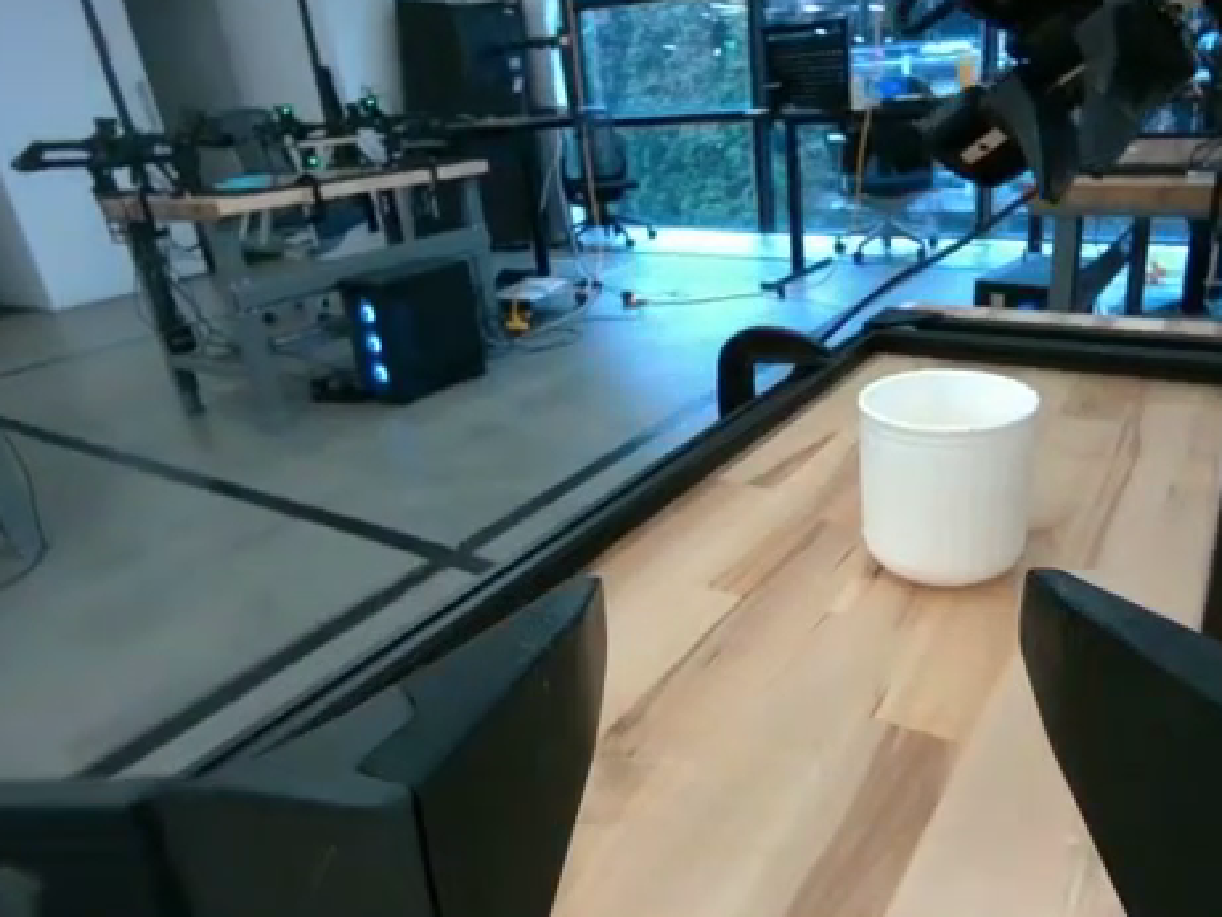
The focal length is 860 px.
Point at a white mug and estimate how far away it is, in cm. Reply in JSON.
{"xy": [950, 475], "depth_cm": 39.8}
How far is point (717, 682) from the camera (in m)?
0.381
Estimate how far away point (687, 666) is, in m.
0.392
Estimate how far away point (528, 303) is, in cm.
417.7
